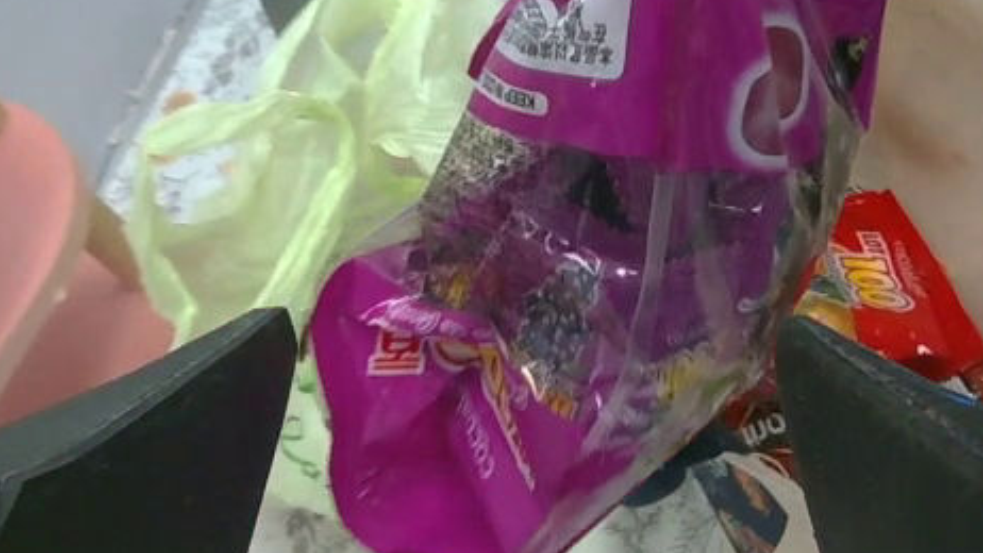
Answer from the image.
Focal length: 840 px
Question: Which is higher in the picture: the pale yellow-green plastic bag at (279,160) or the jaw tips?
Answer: the pale yellow-green plastic bag at (279,160)

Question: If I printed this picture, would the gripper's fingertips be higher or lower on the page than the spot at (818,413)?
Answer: higher

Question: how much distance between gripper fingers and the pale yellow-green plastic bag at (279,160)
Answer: ~12.2 in

